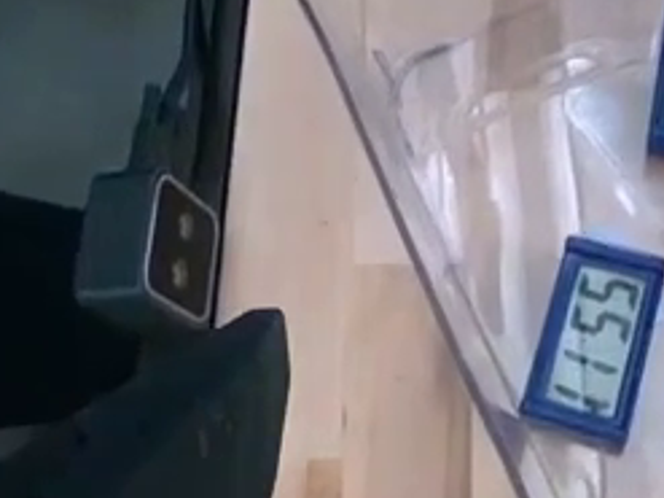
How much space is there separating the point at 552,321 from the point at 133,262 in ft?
0.44

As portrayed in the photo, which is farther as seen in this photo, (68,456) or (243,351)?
(243,351)

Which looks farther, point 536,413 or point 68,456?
point 536,413

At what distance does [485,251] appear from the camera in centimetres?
31.1

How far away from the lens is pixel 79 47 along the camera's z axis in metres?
1.44

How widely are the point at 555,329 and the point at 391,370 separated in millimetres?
60

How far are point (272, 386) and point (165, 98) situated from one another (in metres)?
0.25

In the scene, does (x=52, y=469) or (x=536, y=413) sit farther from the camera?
(x=536, y=413)

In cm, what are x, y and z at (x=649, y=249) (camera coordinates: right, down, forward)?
(11.2, 0.0, 29.6)

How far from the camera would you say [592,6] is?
1.101 feet

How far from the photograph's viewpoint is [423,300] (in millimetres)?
311

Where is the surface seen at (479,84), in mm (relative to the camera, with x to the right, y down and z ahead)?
(59, -65, 335)

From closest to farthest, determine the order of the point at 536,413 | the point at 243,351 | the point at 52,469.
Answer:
the point at 52,469 < the point at 243,351 < the point at 536,413

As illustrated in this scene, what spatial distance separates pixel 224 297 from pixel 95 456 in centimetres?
26.1

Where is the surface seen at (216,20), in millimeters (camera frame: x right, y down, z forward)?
(-48, -98, 378)

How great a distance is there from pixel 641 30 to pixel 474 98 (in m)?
0.07

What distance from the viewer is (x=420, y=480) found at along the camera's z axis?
29.0 cm

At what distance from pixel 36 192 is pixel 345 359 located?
1.14 m

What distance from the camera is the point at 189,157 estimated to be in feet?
1.11

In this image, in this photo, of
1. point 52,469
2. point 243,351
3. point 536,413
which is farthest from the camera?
point 536,413

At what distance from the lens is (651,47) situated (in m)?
0.32

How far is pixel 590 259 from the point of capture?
28.2 centimetres

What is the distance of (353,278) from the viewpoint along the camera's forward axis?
32.1 cm
